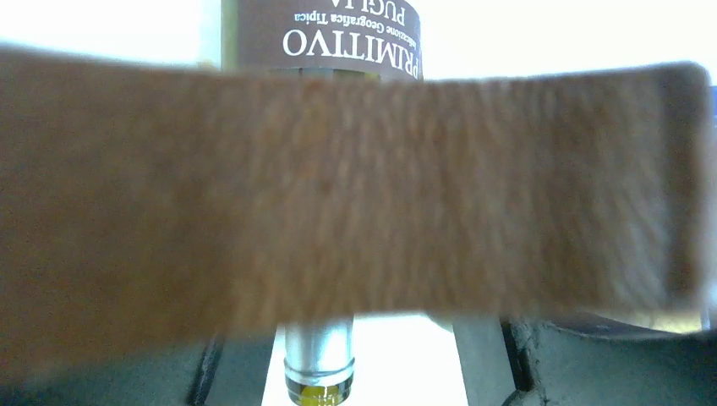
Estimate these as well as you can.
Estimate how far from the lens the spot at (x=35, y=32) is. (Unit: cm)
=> 11.6
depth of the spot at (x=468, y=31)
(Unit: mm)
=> 306
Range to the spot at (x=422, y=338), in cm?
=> 24.9
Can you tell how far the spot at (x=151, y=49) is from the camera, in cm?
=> 13.8
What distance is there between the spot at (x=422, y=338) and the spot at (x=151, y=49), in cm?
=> 22.3
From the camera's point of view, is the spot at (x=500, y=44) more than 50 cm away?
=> no
